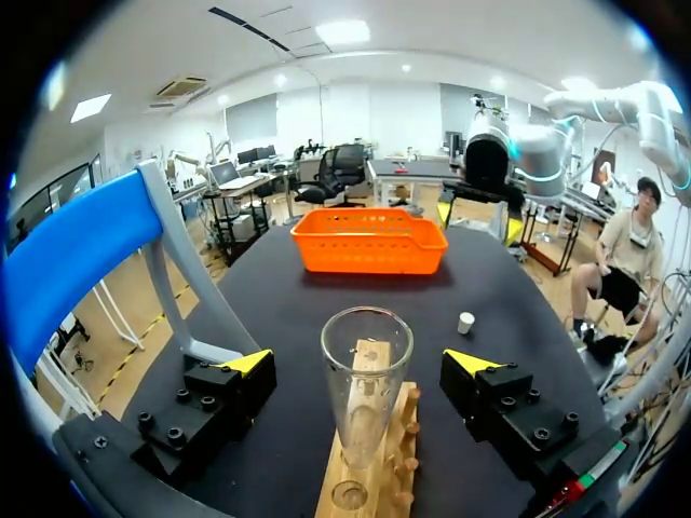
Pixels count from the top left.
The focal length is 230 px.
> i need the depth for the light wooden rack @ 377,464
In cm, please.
15.4 centimeters
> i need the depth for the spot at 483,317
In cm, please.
32.4 centimeters
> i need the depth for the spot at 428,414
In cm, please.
20.5 centimeters
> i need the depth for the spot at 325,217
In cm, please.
53.0 centimeters
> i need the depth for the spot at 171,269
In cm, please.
205.7 centimeters
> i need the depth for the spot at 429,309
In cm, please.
35.3 centimeters
